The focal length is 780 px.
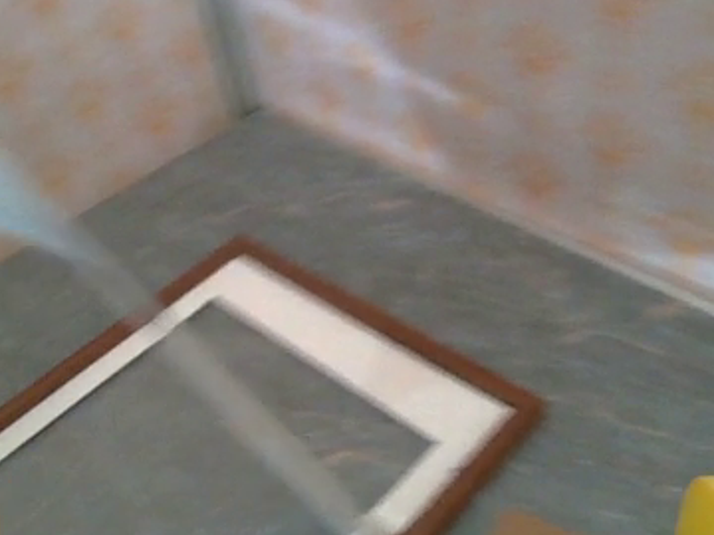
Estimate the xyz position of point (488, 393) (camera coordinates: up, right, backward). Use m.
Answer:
(-0.089, 0.094, -0.563)

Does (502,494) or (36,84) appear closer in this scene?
(502,494)

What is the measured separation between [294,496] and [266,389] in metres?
0.101

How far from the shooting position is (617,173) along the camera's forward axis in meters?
0.625

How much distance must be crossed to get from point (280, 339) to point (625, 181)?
1.008ft

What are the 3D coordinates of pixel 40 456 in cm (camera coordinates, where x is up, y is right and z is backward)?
(-14.5, -24.2, -59.2)

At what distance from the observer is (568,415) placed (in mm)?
547

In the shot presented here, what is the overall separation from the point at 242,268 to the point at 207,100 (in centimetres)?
32.9

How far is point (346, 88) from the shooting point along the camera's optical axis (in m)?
0.830

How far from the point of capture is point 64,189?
869mm

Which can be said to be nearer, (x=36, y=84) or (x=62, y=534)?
(x=62, y=534)

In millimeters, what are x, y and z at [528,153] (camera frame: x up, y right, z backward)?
(101, 151, -685)

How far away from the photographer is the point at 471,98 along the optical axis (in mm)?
699

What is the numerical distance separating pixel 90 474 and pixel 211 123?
52.4 centimetres

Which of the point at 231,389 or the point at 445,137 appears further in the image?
the point at 445,137

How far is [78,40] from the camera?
0.809 m

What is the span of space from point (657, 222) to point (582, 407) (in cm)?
17.3

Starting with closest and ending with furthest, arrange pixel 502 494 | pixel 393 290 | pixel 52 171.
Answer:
pixel 502 494 → pixel 393 290 → pixel 52 171

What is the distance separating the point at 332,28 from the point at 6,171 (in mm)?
379

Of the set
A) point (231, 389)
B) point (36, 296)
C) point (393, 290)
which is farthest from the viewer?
point (36, 296)

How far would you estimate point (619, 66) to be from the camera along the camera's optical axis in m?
0.567

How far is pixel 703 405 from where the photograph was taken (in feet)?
1.757

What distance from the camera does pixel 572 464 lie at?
51.8 centimetres
